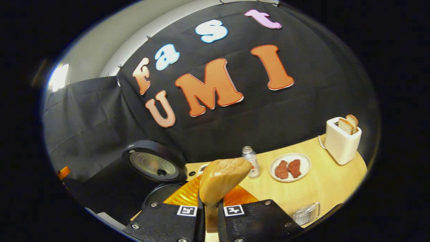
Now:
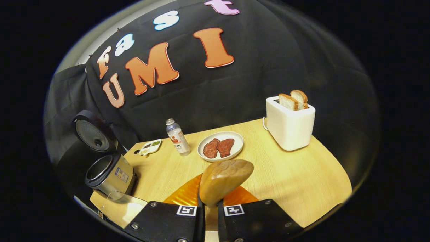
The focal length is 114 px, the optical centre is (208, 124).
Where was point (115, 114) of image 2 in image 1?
[161, 133]
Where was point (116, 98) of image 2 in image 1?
[165, 117]
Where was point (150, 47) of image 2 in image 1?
[204, 63]
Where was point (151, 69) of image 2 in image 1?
[210, 89]
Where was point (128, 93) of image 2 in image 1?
[181, 114]
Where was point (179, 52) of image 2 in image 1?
[239, 71]
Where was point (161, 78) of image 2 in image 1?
[223, 100]
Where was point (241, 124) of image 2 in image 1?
[300, 144]
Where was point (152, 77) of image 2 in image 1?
[211, 97]
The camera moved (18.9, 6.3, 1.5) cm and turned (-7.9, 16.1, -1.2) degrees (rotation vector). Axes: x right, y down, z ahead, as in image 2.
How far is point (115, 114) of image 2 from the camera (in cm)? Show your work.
In image 1: (161, 133)
Lens distortion: too large to triangulate
Depth by eye ≈ 73.9 cm
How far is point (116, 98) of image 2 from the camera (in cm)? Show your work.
In image 1: (165, 117)
Lens distortion: too large to triangulate
Depth by eye ≈ 66.7 cm
